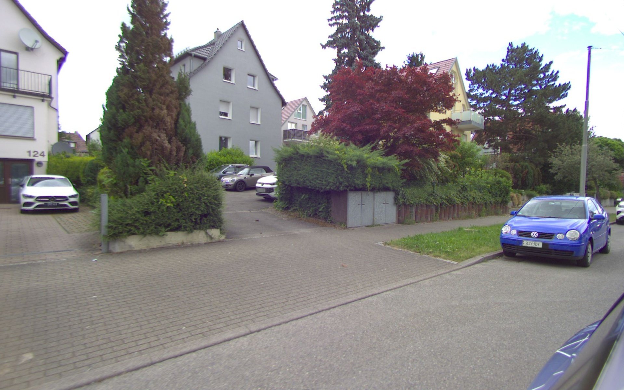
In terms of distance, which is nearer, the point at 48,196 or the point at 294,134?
the point at 48,196

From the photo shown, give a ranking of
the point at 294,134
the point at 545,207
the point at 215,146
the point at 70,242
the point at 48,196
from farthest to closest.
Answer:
1. the point at 294,134
2. the point at 215,146
3. the point at 48,196
4. the point at 545,207
5. the point at 70,242

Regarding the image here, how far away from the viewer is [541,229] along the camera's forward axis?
6980 millimetres

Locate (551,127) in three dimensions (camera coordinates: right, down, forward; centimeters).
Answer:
(2345, -595, 3112)

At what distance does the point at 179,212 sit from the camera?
735cm

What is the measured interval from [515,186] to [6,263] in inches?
984

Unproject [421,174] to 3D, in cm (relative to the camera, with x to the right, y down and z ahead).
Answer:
(620, -91, 1764)

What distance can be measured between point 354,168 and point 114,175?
21.9 ft

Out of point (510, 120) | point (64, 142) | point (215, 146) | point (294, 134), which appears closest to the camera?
point (64, 142)

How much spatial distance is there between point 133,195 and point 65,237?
7.40 ft

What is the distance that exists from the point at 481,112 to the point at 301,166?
28.8 meters

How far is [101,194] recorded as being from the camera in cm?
715

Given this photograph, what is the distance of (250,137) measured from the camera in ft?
91.1

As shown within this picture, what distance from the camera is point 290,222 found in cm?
1113

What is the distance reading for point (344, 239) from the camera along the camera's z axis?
8.67 metres

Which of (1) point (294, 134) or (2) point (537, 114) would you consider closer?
(2) point (537, 114)

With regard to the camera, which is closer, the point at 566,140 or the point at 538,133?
the point at 566,140

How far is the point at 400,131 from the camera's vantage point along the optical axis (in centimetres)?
1248

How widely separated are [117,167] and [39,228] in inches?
160

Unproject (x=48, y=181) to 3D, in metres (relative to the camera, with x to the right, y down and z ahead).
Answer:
(-12.13, -0.44, 15.09)

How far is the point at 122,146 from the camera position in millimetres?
7533

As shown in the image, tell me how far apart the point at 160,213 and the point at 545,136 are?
3458 cm

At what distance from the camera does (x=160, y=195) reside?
7.07 meters
